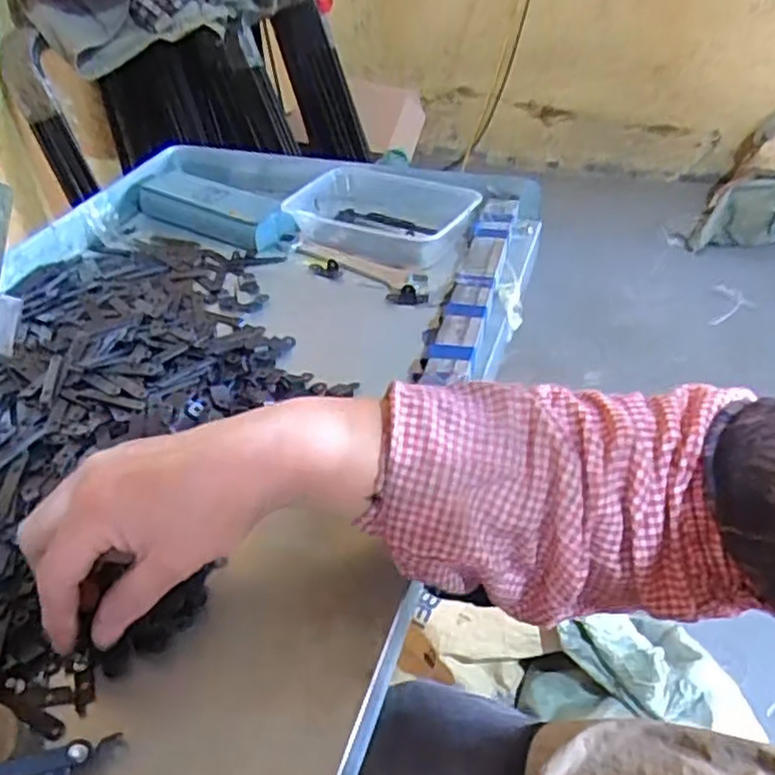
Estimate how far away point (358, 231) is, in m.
0.65
